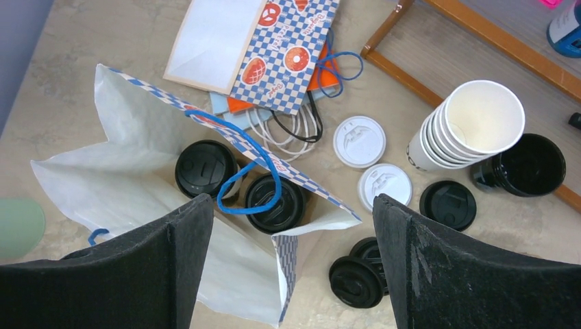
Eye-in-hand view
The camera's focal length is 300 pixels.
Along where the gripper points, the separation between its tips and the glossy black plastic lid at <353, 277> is 7.1 centimeters.
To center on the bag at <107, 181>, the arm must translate left.
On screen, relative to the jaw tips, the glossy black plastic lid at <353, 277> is lower.
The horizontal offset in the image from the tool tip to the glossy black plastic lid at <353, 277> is 8.9 centimeters to the right.
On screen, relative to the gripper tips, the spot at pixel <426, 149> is higher.
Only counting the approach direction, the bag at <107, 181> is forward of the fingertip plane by 12.4 centimeters.
